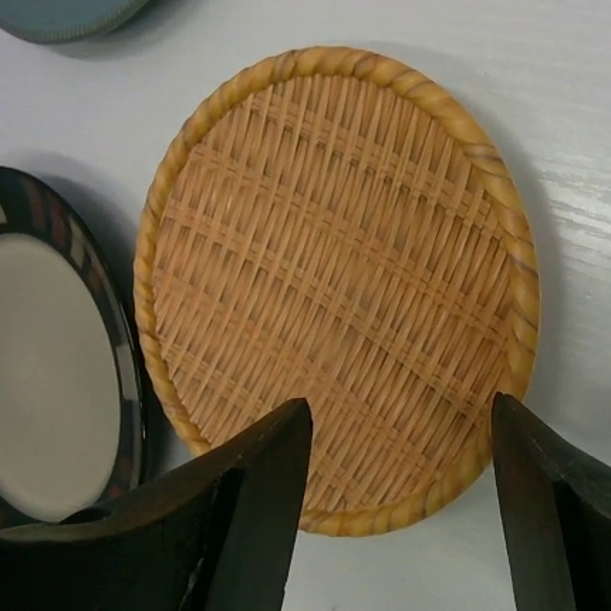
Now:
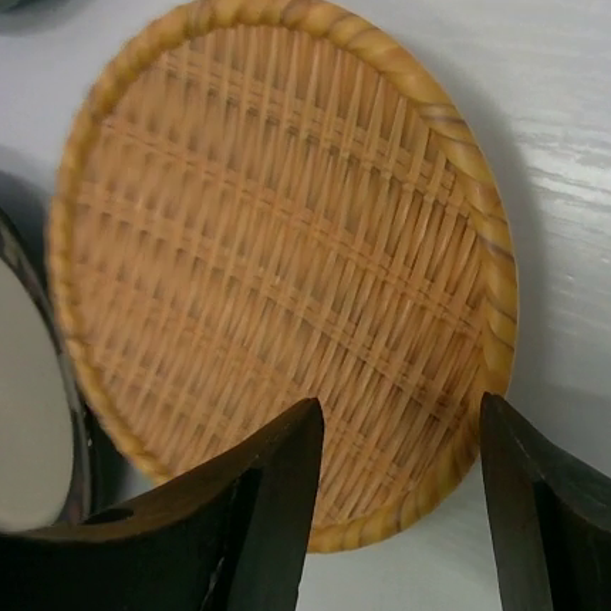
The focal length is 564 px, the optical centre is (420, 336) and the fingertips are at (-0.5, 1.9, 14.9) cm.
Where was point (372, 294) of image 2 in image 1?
[413, 305]
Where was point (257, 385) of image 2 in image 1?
[304, 383]
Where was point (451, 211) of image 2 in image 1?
[486, 233]
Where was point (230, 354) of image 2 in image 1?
[282, 354]
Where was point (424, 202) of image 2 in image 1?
[463, 226]
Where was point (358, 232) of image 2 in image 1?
[404, 250]
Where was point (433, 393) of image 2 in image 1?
[461, 392]
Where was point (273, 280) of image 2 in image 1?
[326, 290]
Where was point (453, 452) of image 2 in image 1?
[477, 446]
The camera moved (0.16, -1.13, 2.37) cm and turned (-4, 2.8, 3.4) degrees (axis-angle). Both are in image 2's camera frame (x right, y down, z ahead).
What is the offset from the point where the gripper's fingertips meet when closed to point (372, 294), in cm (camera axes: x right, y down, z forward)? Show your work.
In image 1: (413, 305)
Lens distortion: small
Without the rotation = (413, 305) rotated by (4, -2.8, -3.4) degrees = (382, 267)
Shift in y = 267 - 294 = -27 px
Pixels from centre = 267 - 336 = -69 px
Depth = (focal length * move down - pixels from centre * move ahead) / shift = (564 * (-1.13) - (-69) * 2.37) / (-27) = (-637.32 - (-163.53)) / (-27) = -473.79 / (-27) = 17.5 cm
Right of the camera = (x - centre x) * depth / focal length = (372 - 420) * 17.5 / 564 = -1.5 cm
Down from the camera = (y - centre y) * depth / focal length = (294 - 336) * 17.5 / 564 = -1.3 cm
From the fingertips = (right, down, depth) - fingertips = (-1.5, -1.3, 17.5) - (-0.5, 1.9, 14.9) = (-1.0, -3.2, 2.6) cm
Between the fingers? no
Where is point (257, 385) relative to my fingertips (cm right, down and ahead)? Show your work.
In image 1: (304, 383)
Lens distortion: small
Without the rotation = (304, 383) rotated by (4, -2.8, -3.4) degrees = (277, 351)
Shift in y = 351 - 385 = -34 px
Pixels from centre = 351 - 336 = 15 px
Depth = (focal length * move down - pixels from centre * move ahead) / shift = (564 * (-1.13) - 15 * 2.37) / (-34) = (-637.32 - 35.55) / (-34) = -672.87 / (-34) = 19.8 cm
Right of the camera = (x - centre x) * depth / focal length = (257 - 420) * 19.8 / 564 = -5.7 cm
Down from the camera = (y - centre y) * depth / focal length = (385 - 336) * 19.8 / 564 = 1.7 cm
From the fingertips = (right, down, depth) - fingertips = (-5.7, 1.7, 19.8) - (-0.5, 1.9, 14.9) = (-5.2, -0.2, 4.9) cm
Between the fingers? no
